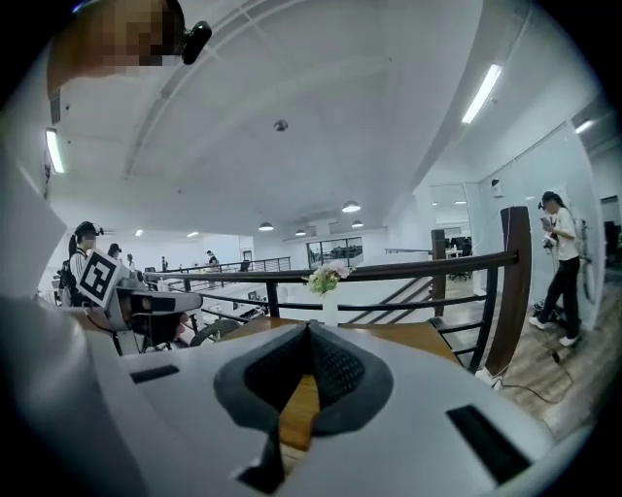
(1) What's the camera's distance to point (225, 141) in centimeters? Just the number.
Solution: 223
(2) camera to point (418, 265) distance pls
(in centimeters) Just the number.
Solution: 65
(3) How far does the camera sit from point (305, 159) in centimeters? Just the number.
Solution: 320
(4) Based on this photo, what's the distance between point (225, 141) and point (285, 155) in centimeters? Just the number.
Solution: 131
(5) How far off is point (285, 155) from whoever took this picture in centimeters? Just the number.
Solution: 299
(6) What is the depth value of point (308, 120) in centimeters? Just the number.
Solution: 210
